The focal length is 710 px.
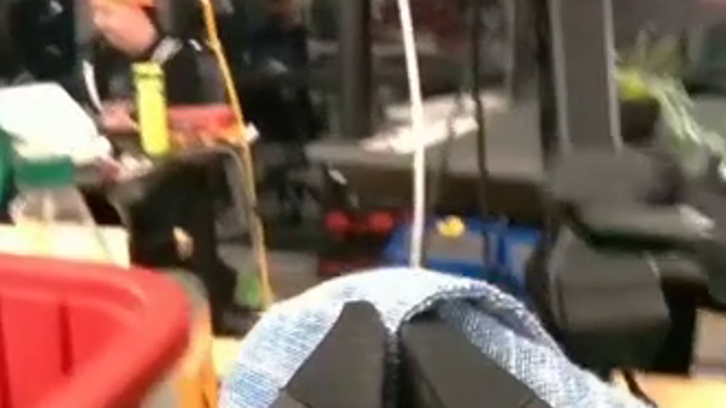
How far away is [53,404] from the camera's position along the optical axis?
0.638 feet

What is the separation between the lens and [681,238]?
0.759 feet

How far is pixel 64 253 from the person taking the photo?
40.9 centimetres

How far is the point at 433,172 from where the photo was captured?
35.38 inches

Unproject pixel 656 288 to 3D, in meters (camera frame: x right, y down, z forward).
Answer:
(0.176, 0.051, 0.438)

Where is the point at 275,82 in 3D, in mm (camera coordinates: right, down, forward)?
(-386, -527, 3080)

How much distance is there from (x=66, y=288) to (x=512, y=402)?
25.8 centimetres

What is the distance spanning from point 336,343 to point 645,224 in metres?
0.186

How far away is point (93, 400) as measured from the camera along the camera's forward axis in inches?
7.89

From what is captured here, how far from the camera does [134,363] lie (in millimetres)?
222

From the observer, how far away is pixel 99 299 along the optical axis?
0.286 m

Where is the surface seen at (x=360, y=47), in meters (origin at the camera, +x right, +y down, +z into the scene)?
(-0.005, -0.222, 1.018)

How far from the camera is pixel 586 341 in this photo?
0.431 meters

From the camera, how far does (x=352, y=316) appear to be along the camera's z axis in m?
0.102
